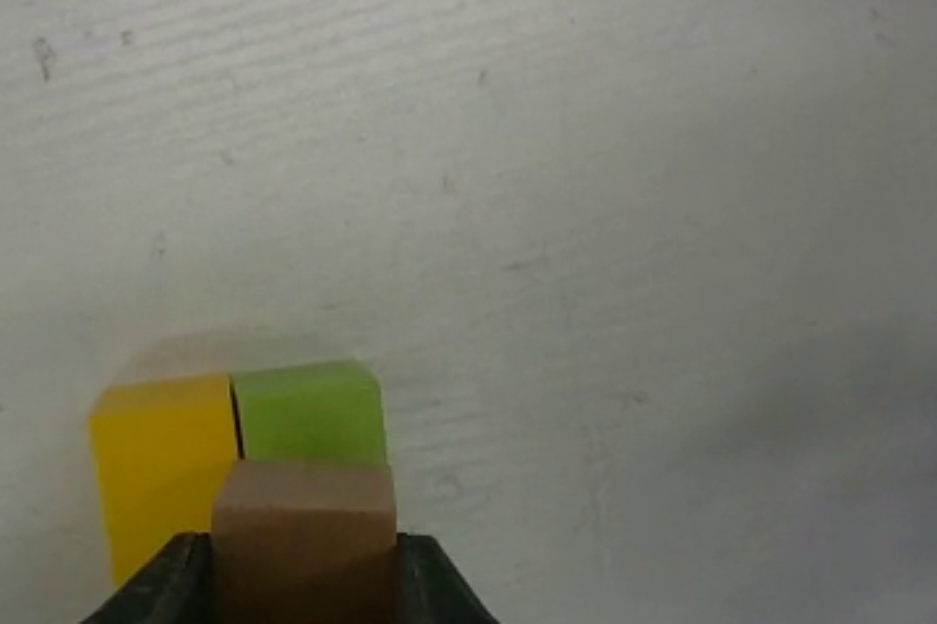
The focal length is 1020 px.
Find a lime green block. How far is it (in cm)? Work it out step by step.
Pixel: (301, 411)
Endpoints: (238, 412), (382, 412)
Span in pixels = 382 − 238 = 144 px
Actual span ≈ 2.4 cm
Distance from the camera = focal length × actual span ÷ span in pixels = 1020 × 2.4 ÷ 144 = 17.0 cm
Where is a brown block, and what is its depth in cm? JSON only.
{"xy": [301, 528], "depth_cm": 13.7}
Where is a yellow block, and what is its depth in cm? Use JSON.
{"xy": [163, 437], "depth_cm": 16.3}
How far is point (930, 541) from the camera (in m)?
0.22
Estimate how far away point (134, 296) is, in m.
0.19
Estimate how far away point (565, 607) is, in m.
0.21
